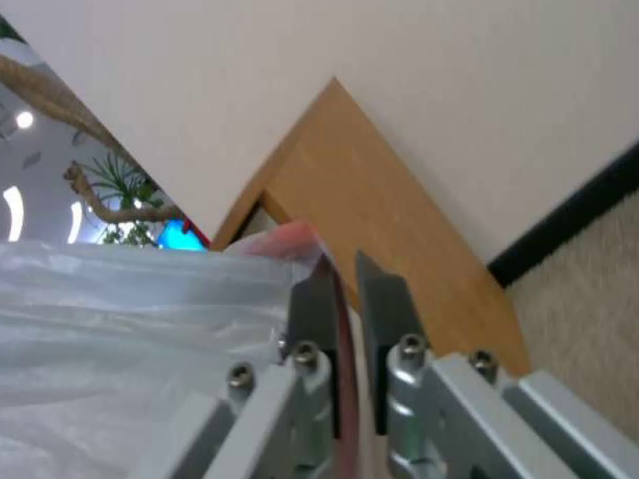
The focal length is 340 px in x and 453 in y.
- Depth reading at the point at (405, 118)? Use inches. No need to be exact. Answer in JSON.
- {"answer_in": 23}
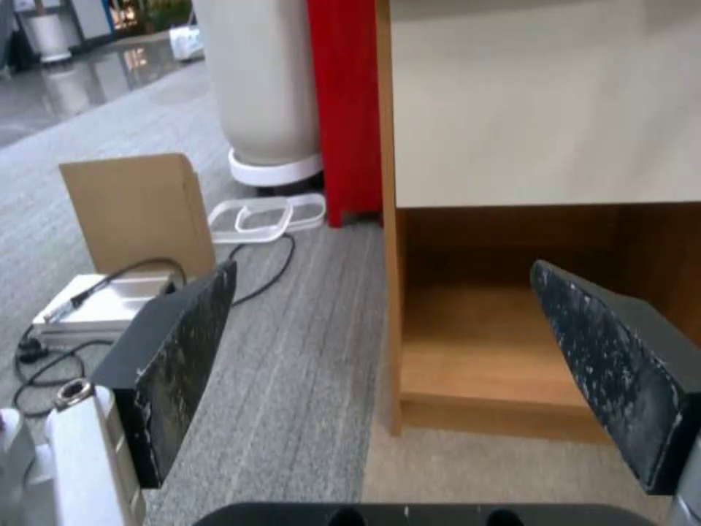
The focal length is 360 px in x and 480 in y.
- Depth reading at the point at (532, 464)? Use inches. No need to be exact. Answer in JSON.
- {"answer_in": 18}
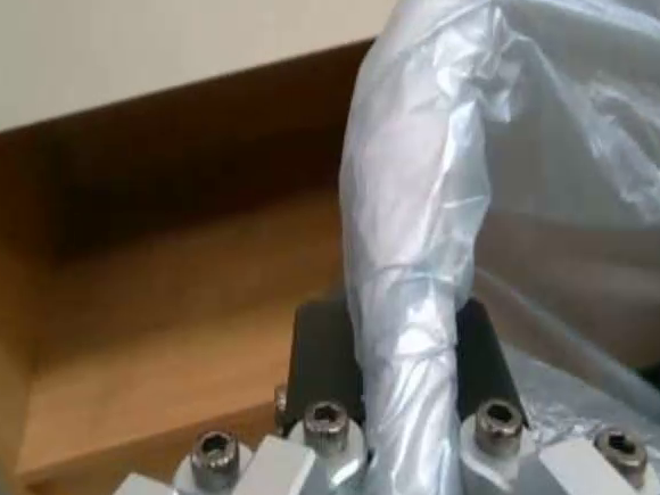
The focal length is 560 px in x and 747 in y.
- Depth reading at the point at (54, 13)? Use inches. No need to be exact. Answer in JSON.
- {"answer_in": 10}
